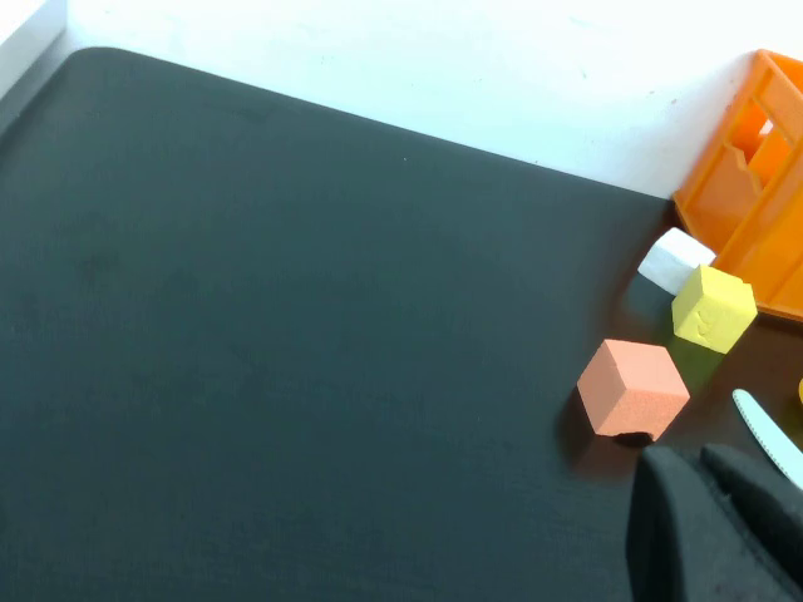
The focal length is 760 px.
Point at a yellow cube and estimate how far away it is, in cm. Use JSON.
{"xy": [715, 310], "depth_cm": 48.7}
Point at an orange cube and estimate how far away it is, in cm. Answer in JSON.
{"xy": [631, 388], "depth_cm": 38.6}
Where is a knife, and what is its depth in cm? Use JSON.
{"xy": [776, 444], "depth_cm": 44.4}
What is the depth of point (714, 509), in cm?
9.1
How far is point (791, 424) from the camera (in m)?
0.469
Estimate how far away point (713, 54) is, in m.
0.573
